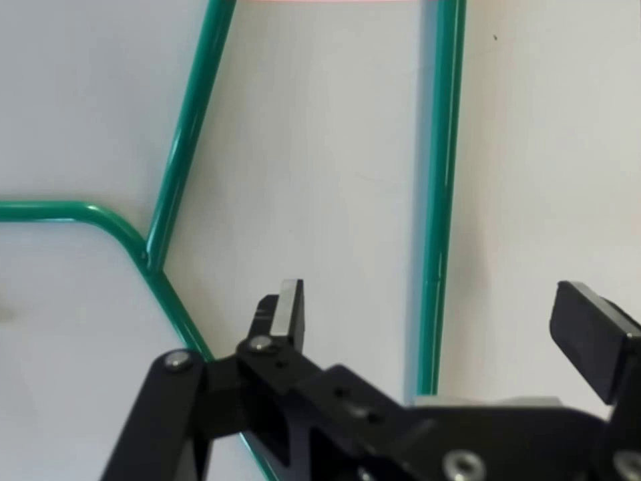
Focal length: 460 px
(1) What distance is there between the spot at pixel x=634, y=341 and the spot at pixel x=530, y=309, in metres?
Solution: Looks like 0.075m.
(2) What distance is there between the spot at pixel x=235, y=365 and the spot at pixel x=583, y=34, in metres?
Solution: Looks like 0.150m.
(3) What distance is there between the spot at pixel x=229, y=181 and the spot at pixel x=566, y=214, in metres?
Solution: Looks like 0.129m.
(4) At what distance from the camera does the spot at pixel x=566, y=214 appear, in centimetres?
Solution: 16.8cm or so.
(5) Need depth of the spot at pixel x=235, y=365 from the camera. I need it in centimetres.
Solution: It's 11.5cm away.
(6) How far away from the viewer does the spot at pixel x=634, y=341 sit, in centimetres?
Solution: The spot at pixel x=634, y=341 sits about 10.9cm away.
